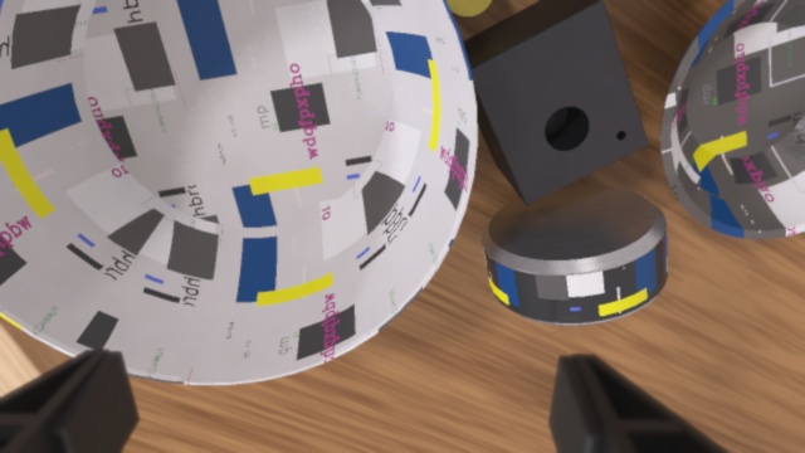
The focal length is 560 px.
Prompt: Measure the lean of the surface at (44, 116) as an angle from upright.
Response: about 19 degrees

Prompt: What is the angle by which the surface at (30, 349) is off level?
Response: about 89 degrees

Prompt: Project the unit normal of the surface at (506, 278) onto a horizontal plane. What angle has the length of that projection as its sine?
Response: about 63 degrees

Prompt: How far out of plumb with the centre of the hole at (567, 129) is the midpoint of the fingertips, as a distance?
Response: about 9 centimeters

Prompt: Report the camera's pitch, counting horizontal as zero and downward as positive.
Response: about 65 degrees

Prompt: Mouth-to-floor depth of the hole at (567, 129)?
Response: about 3 centimeters

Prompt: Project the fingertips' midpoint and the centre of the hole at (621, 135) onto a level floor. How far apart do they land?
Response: about 12 centimeters

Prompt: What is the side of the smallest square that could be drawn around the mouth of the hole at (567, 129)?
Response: about 2 centimeters

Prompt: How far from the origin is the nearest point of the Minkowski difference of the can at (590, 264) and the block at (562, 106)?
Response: about 2 centimeters

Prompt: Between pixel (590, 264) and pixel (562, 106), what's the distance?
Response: about 7 centimeters

